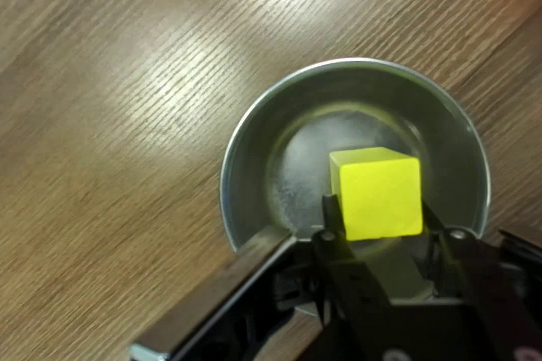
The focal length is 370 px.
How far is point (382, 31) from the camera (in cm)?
20.4
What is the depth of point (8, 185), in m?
0.225
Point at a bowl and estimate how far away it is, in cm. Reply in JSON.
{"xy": [302, 165], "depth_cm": 21.0}
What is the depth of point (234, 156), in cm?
19.1
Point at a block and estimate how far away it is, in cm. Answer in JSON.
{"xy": [381, 199], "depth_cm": 14.1}
